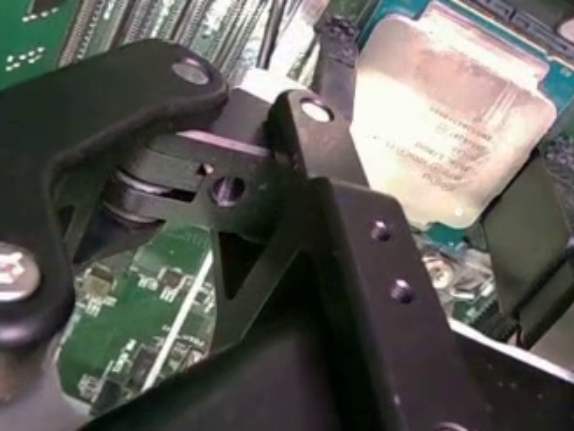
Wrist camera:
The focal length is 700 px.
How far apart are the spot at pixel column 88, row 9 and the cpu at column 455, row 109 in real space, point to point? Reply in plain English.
The spot at pixel column 88, row 9 and the cpu at column 455, row 109 are 78 millimeters apart.
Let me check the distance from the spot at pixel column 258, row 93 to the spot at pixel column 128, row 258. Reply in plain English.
Going straight from the spot at pixel column 258, row 93 to the spot at pixel column 128, row 258 covers 87 millimeters.
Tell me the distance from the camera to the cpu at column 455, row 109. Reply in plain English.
The range from the camera to the cpu at column 455, row 109 is 139 millimeters.
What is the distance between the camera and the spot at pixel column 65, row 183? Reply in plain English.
The camera is separated from the spot at pixel column 65, row 183 by 82 millimeters.
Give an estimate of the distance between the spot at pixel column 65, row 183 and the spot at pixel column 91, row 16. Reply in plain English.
The 3D distance between the spot at pixel column 65, row 183 and the spot at pixel column 91, row 16 comes to 77 millimeters.
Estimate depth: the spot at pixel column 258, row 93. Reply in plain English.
From the lens, the spot at pixel column 258, row 93 is about 119 millimeters away.
